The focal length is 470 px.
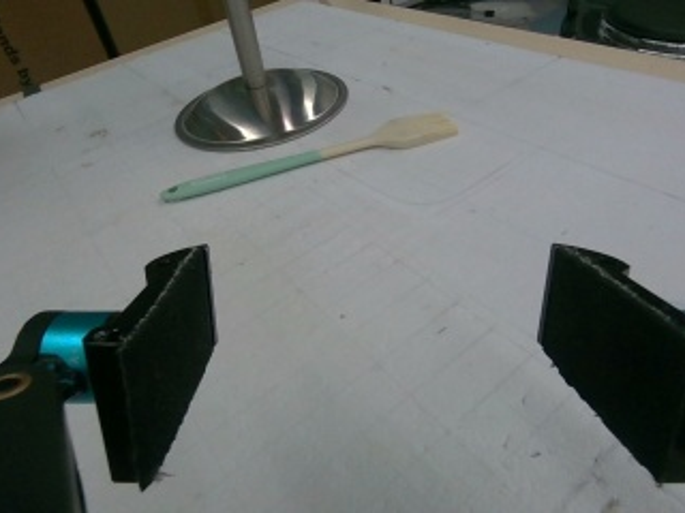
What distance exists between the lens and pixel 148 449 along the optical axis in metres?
0.071

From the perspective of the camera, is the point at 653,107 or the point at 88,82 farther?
the point at 88,82

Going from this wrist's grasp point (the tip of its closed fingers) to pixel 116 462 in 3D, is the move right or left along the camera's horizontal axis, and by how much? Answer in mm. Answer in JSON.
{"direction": "left", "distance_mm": 39}

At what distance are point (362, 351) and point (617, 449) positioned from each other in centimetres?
9.6

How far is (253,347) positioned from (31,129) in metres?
0.380

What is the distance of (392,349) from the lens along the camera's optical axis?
0.197 m

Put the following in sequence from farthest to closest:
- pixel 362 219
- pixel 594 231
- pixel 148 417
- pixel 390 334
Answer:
pixel 362 219 > pixel 594 231 > pixel 390 334 > pixel 148 417

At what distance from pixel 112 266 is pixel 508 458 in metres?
0.224

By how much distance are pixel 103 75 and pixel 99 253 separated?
34.4cm

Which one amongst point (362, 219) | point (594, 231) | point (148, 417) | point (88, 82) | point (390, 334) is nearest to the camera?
point (148, 417)

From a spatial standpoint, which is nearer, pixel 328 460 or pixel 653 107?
pixel 328 460

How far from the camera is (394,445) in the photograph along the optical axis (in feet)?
0.545

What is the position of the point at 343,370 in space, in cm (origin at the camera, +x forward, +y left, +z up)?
(19.2, 0.0, -4.7)

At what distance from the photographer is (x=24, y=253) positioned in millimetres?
284

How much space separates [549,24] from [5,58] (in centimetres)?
231.3

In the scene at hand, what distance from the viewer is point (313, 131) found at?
0.351 metres

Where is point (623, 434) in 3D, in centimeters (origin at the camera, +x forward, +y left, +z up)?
(7.9, -4.7, -3.0)

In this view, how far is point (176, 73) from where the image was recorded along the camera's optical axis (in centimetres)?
49.0

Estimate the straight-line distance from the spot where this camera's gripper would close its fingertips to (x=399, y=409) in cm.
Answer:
8.4

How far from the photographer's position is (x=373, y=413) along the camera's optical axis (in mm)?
176

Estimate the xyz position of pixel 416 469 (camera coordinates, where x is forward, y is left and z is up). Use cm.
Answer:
(15.9, -2.5, -7.3)

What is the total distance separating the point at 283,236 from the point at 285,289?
0.043 meters

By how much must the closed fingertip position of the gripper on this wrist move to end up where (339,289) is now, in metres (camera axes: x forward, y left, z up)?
(0.113, 0.007, -0.010)

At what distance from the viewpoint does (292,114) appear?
364mm

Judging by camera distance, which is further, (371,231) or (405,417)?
(371,231)

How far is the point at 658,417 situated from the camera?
0.072m

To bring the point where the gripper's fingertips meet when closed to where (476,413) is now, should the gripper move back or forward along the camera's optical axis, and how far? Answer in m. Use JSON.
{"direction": "forward", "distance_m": 0.059}
